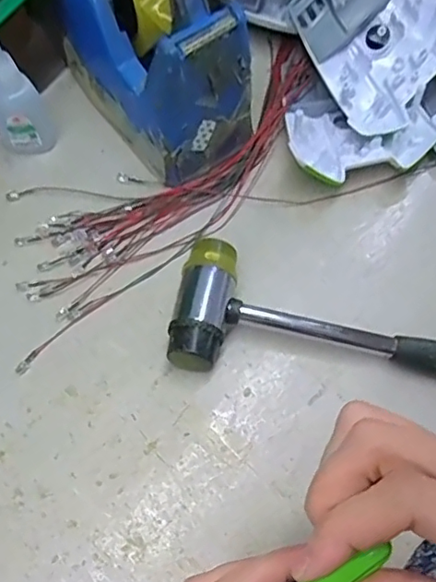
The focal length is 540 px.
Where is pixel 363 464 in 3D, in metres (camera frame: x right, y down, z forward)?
(0.045, 0.054, 0.161)

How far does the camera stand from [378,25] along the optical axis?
42.6 centimetres

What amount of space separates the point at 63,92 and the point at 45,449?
258mm

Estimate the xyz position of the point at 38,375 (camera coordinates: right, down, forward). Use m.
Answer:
(-0.115, 0.056, 0.338)

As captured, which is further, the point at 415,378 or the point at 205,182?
the point at 205,182

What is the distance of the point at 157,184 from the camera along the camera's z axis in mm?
404

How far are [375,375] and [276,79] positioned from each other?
22.7 cm

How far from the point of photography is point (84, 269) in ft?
1.223

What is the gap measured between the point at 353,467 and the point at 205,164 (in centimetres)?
28.7

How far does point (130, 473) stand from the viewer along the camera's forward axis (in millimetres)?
313

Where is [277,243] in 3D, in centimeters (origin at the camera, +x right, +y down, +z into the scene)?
(4.0, -2.6, 39.4)

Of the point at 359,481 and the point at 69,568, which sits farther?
the point at 69,568

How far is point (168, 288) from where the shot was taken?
37.3 centimetres

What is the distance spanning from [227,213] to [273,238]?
3.6 cm

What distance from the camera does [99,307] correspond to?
36.1cm

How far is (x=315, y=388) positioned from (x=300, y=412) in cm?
1.9

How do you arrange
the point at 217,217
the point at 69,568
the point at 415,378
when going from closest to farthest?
1. the point at 69,568
2. the point at 415,378
3. the point at 217,217

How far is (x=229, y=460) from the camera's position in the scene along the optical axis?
12.64 inches

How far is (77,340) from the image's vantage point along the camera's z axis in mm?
350

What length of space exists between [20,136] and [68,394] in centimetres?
18.0

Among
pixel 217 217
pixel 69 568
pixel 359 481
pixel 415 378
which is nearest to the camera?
pixel 359 481

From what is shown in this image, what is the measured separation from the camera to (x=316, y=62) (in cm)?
42.1
